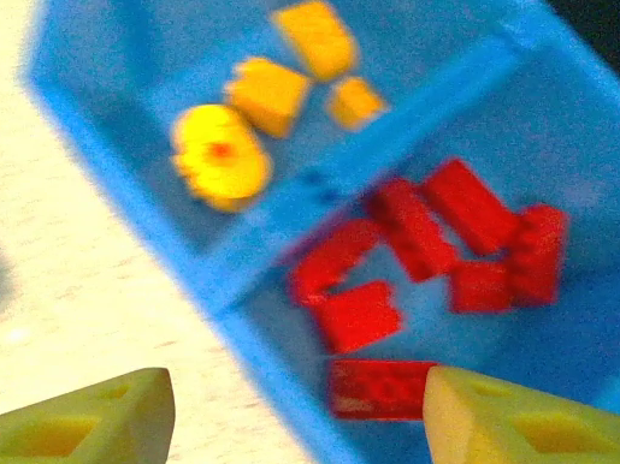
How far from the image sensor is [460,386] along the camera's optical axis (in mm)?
81

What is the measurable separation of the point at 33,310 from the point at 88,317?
0.100 ft

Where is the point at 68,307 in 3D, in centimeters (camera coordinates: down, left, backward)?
(4.3, 13.9, -26.6)

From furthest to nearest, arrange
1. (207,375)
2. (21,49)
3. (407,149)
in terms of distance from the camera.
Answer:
(21,49), (207,375), (407,149)

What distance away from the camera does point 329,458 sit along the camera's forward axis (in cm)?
22.8

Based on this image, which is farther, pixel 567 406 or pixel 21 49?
pixel 21 49

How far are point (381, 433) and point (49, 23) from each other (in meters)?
0.277

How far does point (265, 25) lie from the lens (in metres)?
0.339

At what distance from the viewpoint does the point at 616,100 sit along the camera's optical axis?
24.9 cm

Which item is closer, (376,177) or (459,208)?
(376,177)

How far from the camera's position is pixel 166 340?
0.896 ft

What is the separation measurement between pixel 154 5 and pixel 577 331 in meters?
0.290

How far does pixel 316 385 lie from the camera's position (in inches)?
11.04

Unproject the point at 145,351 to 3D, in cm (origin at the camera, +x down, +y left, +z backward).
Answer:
(6.9, 9.5, -26.9)

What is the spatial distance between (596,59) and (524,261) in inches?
4.83

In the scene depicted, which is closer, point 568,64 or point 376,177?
point 376,177

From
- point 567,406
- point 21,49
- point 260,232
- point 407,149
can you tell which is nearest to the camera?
point 567,406

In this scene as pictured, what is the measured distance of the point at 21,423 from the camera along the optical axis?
68 mm

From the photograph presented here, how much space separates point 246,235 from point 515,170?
0.704 ft

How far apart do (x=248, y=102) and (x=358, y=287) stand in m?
0.132

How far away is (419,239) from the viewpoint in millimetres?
288

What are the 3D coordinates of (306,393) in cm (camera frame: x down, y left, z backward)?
(7.8, 0.2, -22.9)

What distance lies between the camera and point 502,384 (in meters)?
0.083
